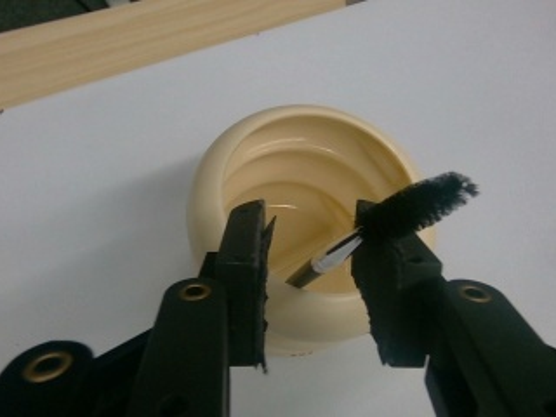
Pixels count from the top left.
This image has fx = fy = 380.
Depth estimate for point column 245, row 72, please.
29.9 centimeters

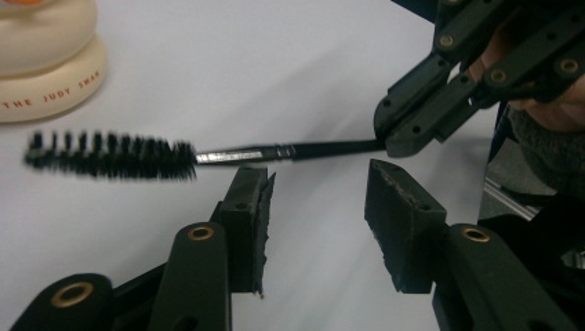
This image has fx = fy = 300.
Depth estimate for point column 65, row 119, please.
19.1 centimeters

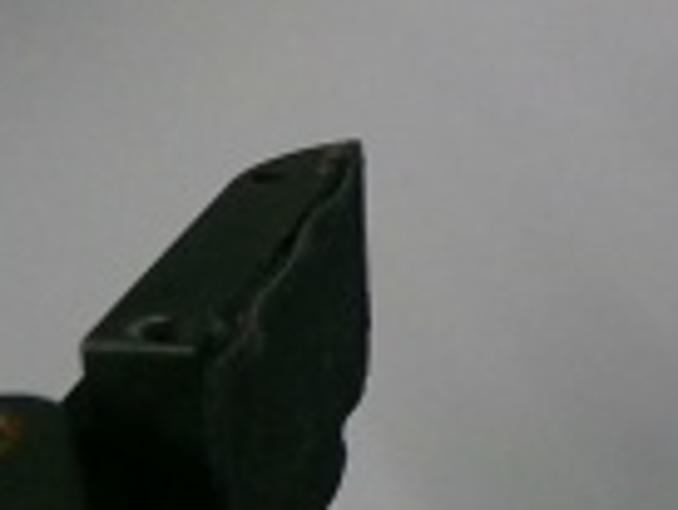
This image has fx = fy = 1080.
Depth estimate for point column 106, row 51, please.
26.6 centimeters

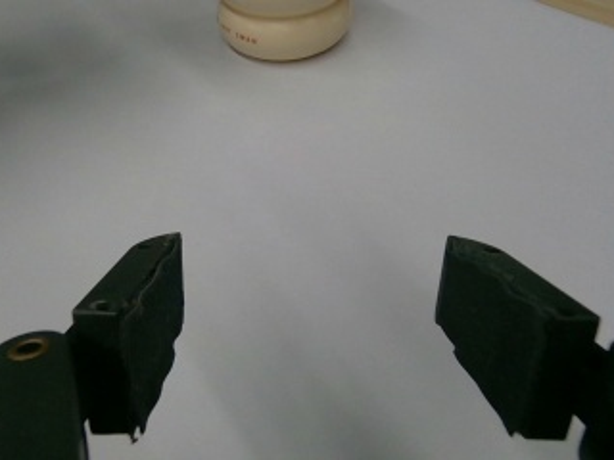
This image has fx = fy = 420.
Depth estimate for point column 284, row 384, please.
17.4 centimeters

